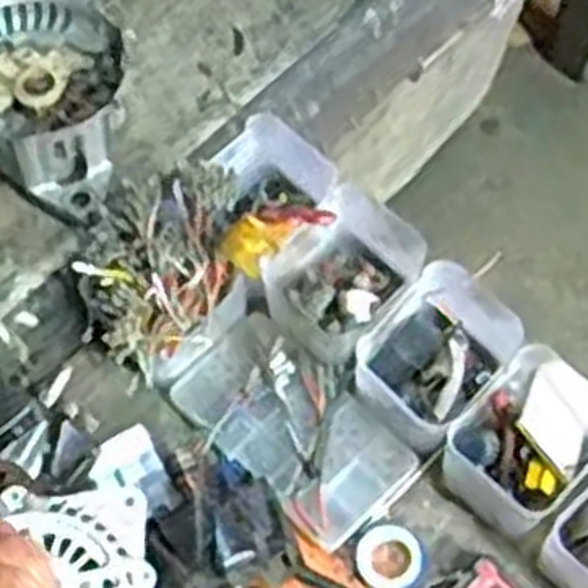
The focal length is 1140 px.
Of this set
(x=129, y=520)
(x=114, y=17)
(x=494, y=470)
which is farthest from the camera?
(x=114, y=17)

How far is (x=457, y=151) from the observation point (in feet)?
5.13

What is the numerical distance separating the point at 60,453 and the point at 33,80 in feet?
0.96

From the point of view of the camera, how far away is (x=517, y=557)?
836 millimetres

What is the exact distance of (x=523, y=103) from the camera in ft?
5.16

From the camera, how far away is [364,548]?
2.736 feet

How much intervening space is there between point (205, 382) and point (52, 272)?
0.14 metres

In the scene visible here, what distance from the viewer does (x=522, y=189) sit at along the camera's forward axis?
1.55 meters

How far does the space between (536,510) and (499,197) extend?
0.80 meters

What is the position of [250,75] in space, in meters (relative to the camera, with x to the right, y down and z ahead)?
(-0.035, -0.174, 0.921)

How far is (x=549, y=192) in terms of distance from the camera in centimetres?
154.3

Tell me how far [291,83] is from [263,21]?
59 millimetres

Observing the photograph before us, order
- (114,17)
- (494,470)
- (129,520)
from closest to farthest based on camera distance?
(129,520) < (494,470) < (114,17)

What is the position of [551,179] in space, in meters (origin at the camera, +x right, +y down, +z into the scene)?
(0.343, -0.152, 1.548)

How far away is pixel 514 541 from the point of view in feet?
2.75

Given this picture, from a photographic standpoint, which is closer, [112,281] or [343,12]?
[112,281]

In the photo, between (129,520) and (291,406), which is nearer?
(129,520)

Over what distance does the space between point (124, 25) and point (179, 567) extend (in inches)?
17.49

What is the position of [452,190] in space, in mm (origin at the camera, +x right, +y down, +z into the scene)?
(213, -138, 1552)

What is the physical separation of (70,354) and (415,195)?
76.5 cm

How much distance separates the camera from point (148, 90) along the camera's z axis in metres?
0.92

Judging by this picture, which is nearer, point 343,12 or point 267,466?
point 267,466

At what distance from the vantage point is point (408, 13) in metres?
0.98
